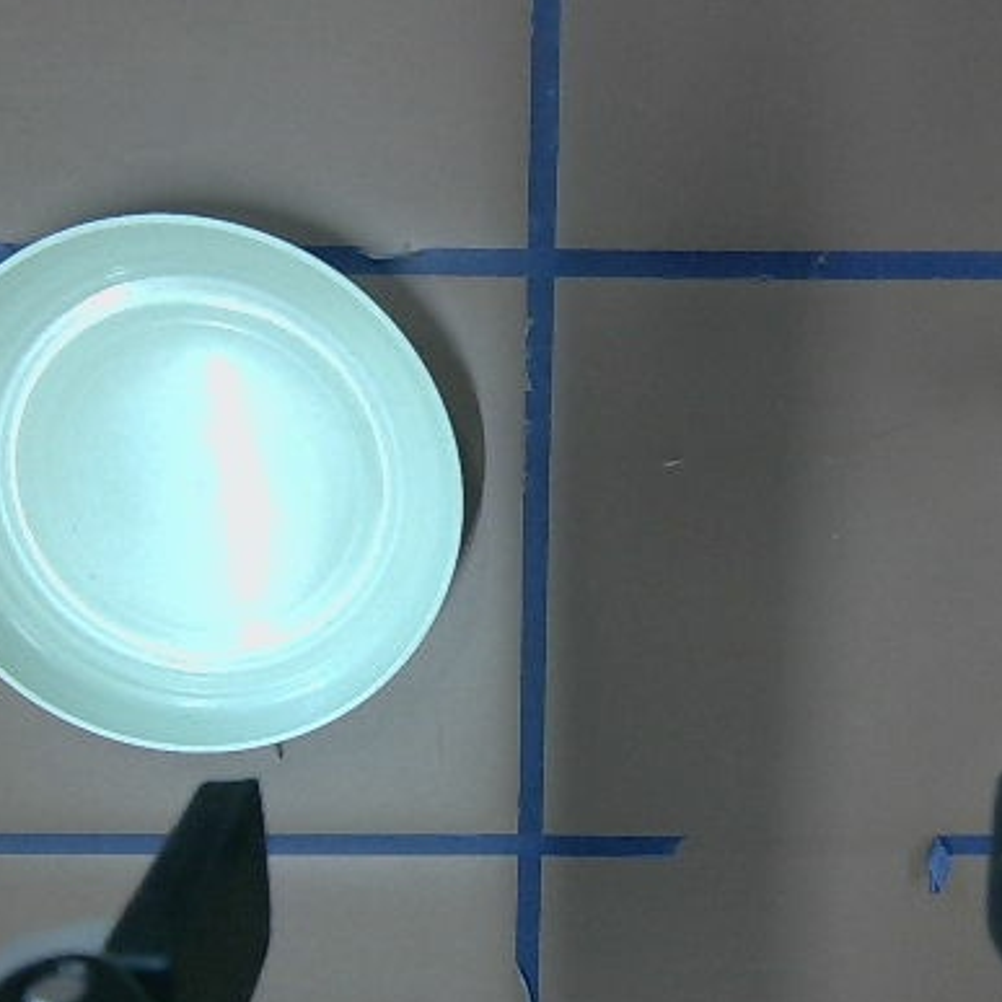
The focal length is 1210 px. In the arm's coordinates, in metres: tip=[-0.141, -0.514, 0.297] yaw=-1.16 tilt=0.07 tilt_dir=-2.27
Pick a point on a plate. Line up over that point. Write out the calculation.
Plate: at (182, 464)
Where the gripper would land: (562, 405)
Offset right in the picture ≈ -0.140 m
Offset up in the picture ≈ -0.019 m
Picture right, in the arm's axes = (cos(yaw), sin(yaw)) = (cos(-1.16), sin(-1.16)) = (0.399, -0.917)
Picture up, in the arm's axes = (-sin(yaw), cos(yaw)) = (0.917, 0.399)
Move = offset right · picture right + offset up · picture up = -0.140 · (0.399, -0.917) + (-0.019) · (0.917, 0.399) = (-0.073, 0.121) m
Goal = tip + move = (-0.141, -0.514) + (-0.073, 0.121) = (-0.214, -0.393) m
Length of the move = √((-0.073)² + 0.121²) = 0.141 m
Already lined up (within 0.02 m)? 0.141 ≥ 0.02, so no
